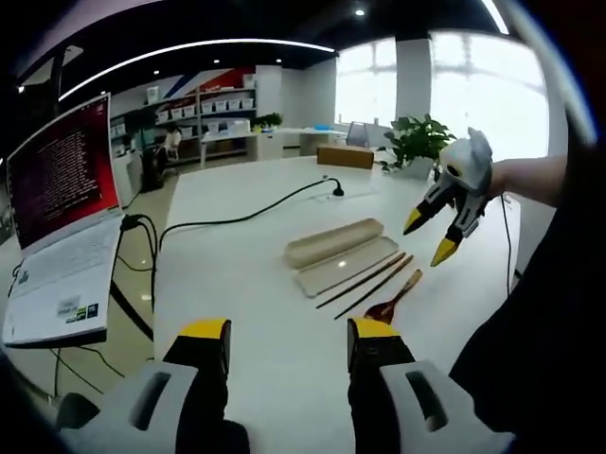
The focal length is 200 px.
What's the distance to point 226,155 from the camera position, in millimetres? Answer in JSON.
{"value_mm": 4575}

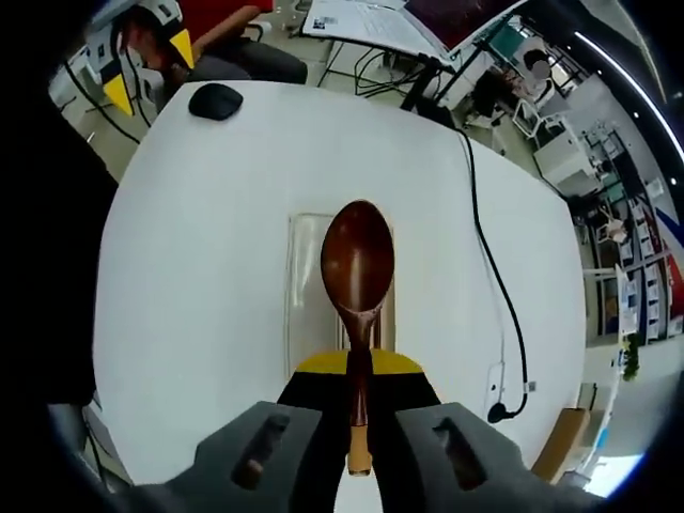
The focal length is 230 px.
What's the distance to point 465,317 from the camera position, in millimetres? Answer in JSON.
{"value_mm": 272}

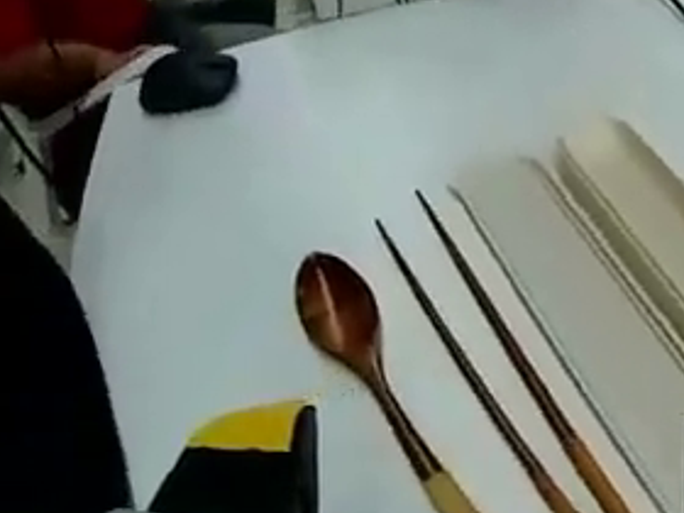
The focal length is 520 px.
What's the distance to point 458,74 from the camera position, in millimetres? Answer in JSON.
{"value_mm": 381}

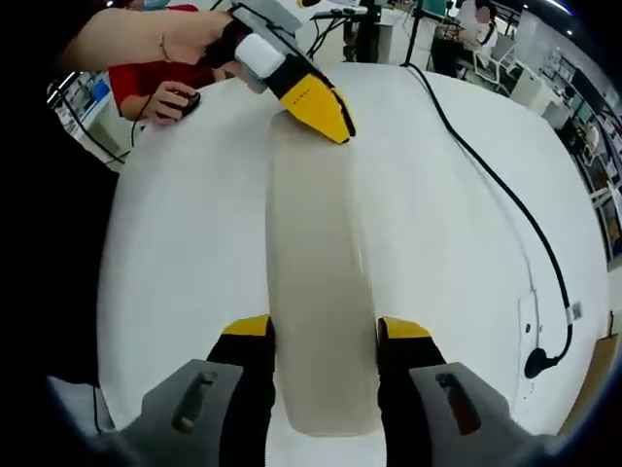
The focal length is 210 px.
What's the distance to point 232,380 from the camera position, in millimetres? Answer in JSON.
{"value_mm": 50}

